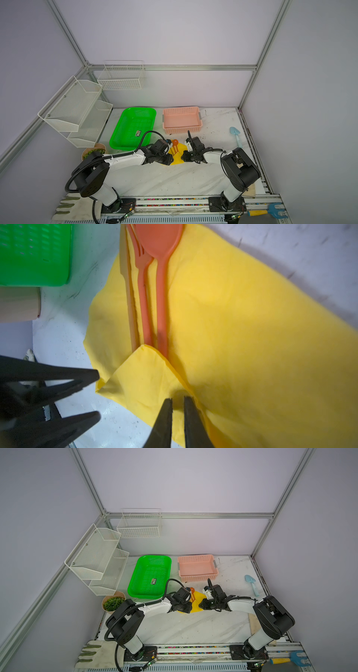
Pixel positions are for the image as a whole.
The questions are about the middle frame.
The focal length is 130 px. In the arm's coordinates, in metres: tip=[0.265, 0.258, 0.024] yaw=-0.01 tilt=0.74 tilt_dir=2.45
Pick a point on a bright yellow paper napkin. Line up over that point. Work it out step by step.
Bright yellow paper napkin: pixel (232, 321)
Spot straight below the gripper: (175, 403)
Offset right in the image ≈ 0.039 m
Offset up in the image ≈ 0.057 m
Image right, in the arm's axes = (cos(yaw), sin(yaw)) = (cos(-0.01), sin(-0.01)) = (1.000, -0.010)
Image up, in the arm's axes = (-sin(yaw), cos(yaw)) = (0.010, 1.000)
Move = offset right × image right + offset up × image up = 0.039 × (1.000, -0.010) + 0.057 × (0.010, 1.000) = (0.040, 0.057) m
Goal = tip + move = (0.265, 0.258) + (0.040, 0.057) = (0.305, 0.315) m
Distance to move = √(0.040² + 0.057²) = 0.070 m
Lined up before the move (within 0.02 m)? 0.070 ≥ 0.02, so no
